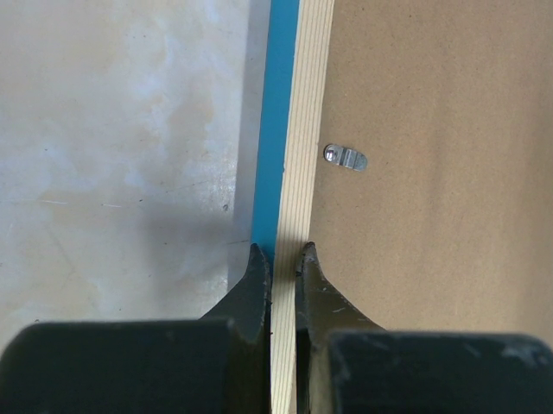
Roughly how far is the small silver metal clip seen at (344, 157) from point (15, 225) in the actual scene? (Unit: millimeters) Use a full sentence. Point (15, 225) lies at a distance from the small silver metal clip seen at (344, 157) of about 121mm.
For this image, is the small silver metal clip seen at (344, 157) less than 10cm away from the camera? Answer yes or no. No.
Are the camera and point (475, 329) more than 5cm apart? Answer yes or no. No.
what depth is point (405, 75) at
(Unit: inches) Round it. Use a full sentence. Seen from the camera, point (405, 75) lies at a depth of 7in.
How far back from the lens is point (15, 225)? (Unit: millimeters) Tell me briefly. Point (15, 225) appears at a camera distance of 114mm.
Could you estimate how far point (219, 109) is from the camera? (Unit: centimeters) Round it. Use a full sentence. Seen from the camera, point (219, 109) lies at a depth of 14cm.
